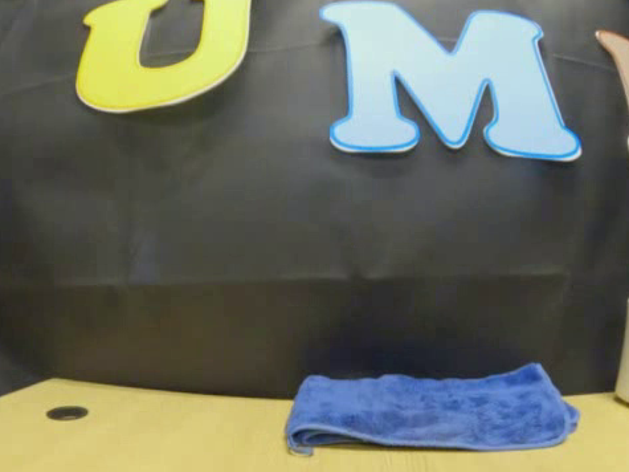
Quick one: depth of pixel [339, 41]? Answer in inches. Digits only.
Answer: 24.7
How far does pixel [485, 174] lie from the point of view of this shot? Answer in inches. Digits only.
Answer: 22.5
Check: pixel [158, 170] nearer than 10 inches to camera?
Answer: no
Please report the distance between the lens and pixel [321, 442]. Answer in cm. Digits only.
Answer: 43.1
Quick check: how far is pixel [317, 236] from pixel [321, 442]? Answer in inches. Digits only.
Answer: 12.3
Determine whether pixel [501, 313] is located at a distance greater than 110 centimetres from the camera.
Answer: no
